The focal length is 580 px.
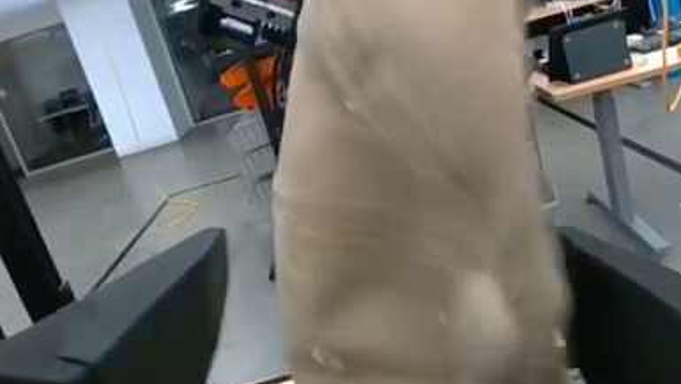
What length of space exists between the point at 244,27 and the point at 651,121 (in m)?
4.007

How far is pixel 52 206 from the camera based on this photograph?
5.497 meters

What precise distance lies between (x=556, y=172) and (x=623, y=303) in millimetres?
3534

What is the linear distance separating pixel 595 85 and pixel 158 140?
5.002m

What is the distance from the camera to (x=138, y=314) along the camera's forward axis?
7.1 cm

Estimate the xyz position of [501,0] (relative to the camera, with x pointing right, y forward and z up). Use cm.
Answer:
(2.5, 8.6, 2.9)

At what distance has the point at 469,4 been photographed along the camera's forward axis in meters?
0.085

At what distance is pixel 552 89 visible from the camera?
2.214 m

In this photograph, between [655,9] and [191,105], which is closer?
[655,9]

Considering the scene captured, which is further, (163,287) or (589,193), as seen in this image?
(589,193)

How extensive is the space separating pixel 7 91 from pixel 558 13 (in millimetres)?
5332

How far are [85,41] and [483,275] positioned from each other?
644.4cm

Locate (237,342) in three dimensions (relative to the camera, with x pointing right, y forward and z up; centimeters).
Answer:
(-47.7, 268.3, -69.3)

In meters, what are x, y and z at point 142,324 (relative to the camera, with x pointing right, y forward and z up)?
(-0.024, 0.070, -0.016)

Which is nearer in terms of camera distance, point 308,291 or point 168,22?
point 308,291

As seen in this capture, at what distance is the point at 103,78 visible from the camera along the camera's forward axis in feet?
19.258

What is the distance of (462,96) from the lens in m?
0.086

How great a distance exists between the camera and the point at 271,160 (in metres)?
2.988

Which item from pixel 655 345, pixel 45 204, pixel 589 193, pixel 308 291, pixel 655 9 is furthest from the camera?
pixel 45 204

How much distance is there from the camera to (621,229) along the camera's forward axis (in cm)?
264.1

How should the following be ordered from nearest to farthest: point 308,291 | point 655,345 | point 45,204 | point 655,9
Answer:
point 655,345
point 308,291
point 655,9
point 45,204

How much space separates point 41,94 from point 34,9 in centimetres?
86.6

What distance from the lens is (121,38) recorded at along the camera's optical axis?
18.975 feet
